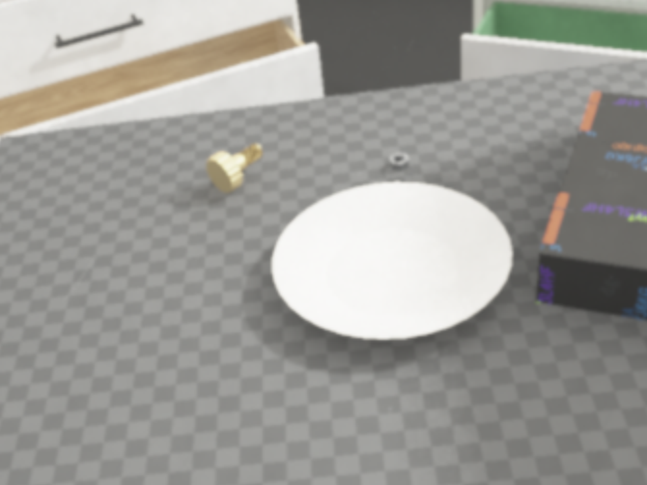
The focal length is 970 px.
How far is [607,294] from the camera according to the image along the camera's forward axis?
1.890 ft

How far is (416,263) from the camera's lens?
63.3 centimetres

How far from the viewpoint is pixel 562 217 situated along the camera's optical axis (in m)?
0.60

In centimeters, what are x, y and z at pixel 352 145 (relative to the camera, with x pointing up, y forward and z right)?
(7.4, 75.3, 2.2)

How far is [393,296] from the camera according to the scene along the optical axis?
61.1cm

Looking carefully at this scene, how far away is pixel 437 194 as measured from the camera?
0.67m

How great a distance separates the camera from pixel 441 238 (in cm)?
64.9

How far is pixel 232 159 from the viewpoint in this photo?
70.8 centimetres

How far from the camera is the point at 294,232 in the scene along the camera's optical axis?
65.1 centimetres

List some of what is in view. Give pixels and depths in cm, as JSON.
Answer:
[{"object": "bolt", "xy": [230, 169], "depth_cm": 70.5}, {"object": "box", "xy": [638, 209], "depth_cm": 59.6}, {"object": "plate", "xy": [393, 259], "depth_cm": 63.9}]
